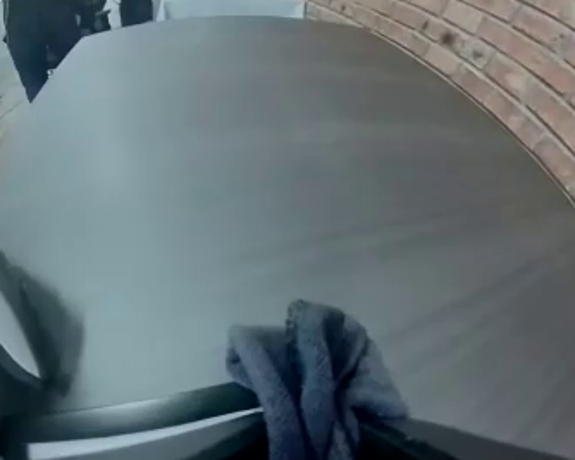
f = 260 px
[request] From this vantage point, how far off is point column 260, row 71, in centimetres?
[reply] Approximately 37.0cm.
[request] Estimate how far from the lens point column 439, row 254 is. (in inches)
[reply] Approximately 7.6in.
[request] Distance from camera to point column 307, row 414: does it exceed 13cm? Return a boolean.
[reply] False
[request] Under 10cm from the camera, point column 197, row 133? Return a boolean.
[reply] False
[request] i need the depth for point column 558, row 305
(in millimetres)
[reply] Approximately 172mm.
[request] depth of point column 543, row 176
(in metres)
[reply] Approximately 0.333m.
